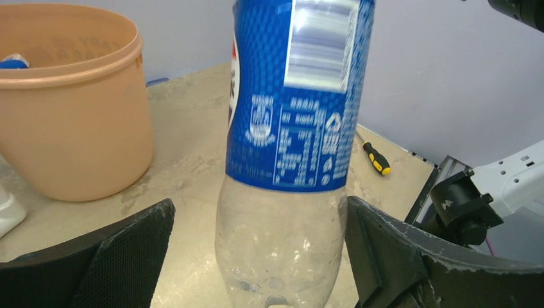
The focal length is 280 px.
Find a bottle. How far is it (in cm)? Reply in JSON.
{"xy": [303, 38], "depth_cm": 9.5}
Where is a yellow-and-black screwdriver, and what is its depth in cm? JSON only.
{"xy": [378, 160], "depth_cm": 61.6}
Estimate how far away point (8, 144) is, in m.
0.349
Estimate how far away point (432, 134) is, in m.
0.690
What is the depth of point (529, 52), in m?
0.506
